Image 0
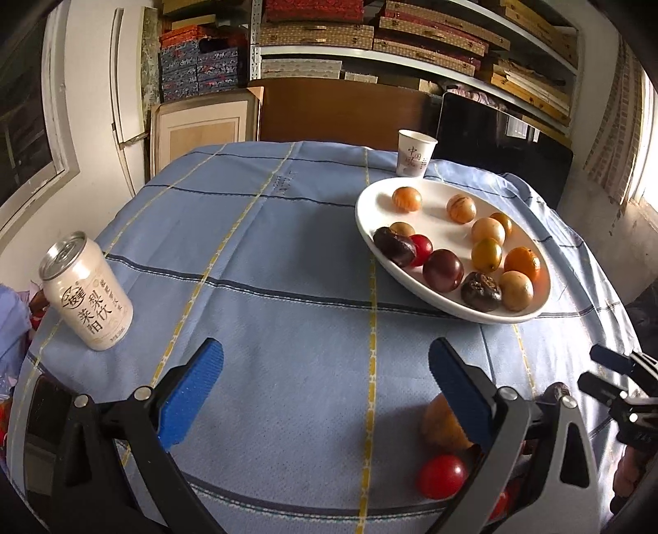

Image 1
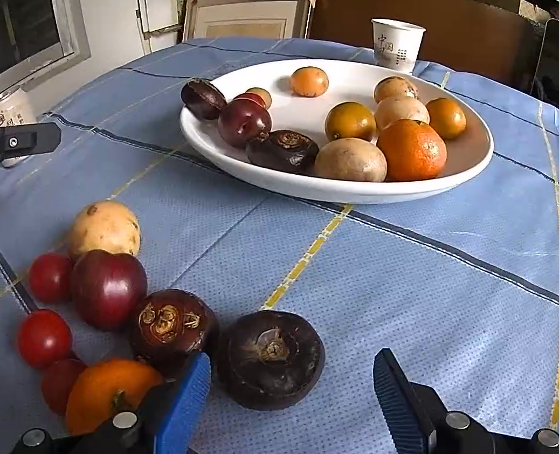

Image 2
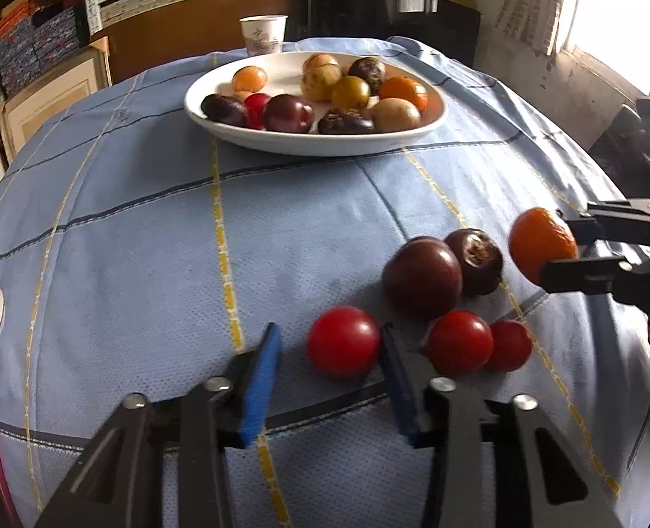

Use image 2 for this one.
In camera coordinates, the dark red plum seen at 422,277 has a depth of 4.6 inches.
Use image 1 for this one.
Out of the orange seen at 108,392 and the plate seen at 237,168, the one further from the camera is the plate.
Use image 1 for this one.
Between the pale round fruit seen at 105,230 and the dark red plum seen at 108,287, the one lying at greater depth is the pale round fruit.
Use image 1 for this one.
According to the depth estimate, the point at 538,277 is 6.3 inches from the camera.
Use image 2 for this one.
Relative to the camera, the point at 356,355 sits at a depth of 4.1 inches.
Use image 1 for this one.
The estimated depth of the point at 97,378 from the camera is 3.7 inches.
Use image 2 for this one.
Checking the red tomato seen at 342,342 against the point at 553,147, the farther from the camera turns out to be the point at 553,147.
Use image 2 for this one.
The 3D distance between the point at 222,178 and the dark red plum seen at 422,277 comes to 6.1 inches.
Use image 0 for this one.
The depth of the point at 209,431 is 5.0 inches.
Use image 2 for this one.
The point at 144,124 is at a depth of 9.7 inches.
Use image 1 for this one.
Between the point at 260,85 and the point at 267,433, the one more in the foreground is the point at 267,433.
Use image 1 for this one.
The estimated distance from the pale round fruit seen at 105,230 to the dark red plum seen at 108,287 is 1.6 inches.
